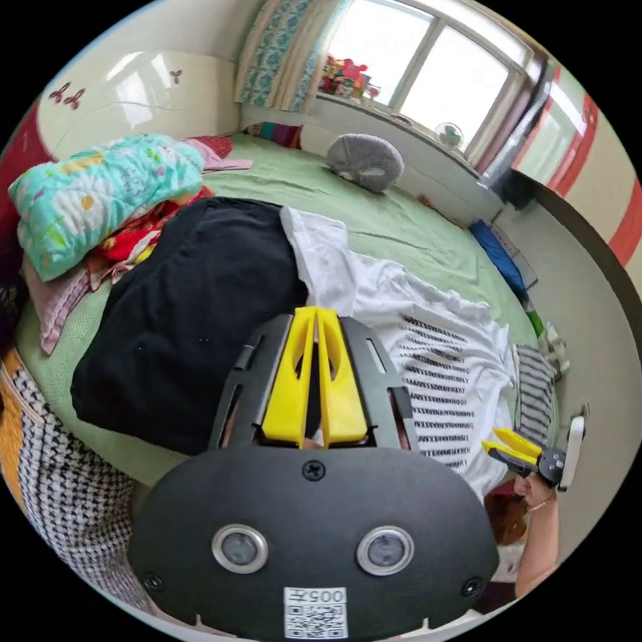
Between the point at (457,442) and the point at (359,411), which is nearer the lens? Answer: The point at (359,411)
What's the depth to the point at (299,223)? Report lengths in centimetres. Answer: 32.4 cm
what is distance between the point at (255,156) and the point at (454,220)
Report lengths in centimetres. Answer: 180.5 cm
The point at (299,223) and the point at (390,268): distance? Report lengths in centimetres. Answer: 35.7 cm
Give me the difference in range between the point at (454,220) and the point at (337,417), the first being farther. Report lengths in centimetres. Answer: 147.2 cm
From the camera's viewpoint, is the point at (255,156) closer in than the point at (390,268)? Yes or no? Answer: No
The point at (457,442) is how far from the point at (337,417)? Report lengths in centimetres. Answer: 47.2 cm
